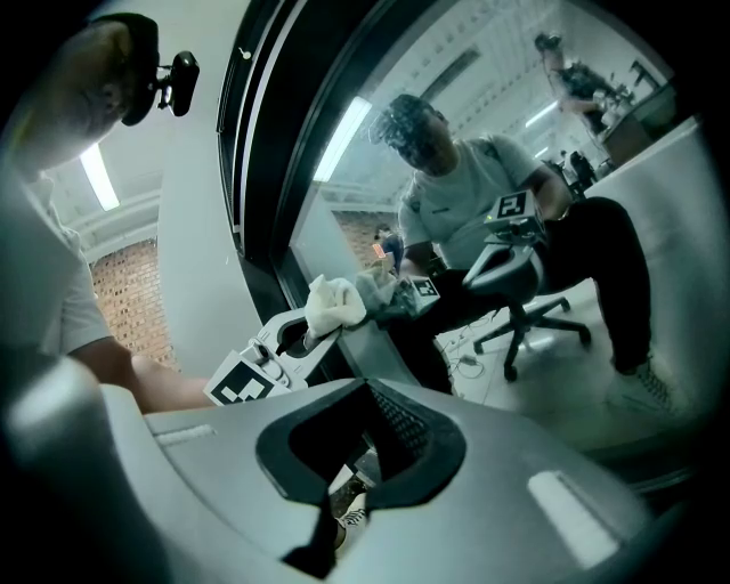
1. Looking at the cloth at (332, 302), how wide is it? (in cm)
7.8 cm
